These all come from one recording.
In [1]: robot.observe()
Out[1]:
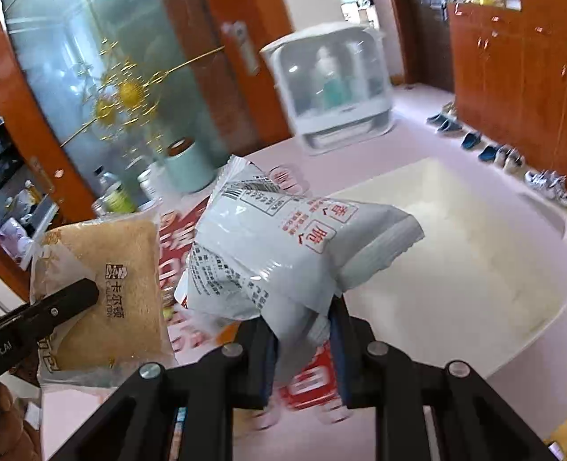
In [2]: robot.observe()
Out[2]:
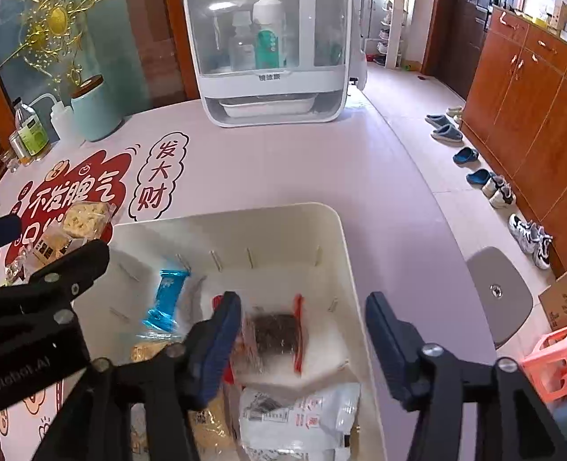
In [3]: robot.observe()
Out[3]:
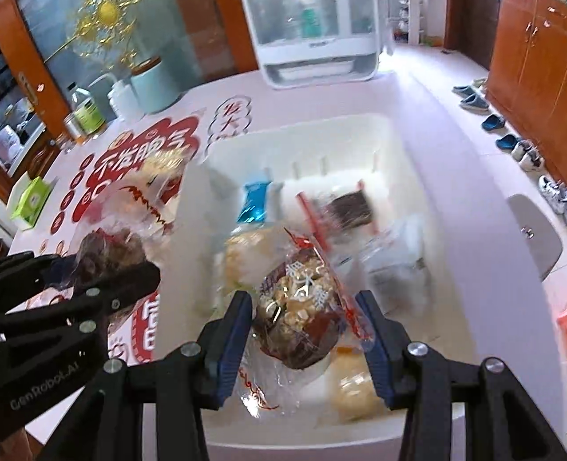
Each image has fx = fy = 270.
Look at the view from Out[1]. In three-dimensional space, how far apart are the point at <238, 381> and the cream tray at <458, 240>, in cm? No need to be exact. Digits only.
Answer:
40
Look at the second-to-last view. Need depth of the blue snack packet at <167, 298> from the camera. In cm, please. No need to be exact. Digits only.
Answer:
25
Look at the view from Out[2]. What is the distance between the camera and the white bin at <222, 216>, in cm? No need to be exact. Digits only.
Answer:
23
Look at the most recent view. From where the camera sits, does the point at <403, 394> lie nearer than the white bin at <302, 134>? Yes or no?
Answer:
Yes.
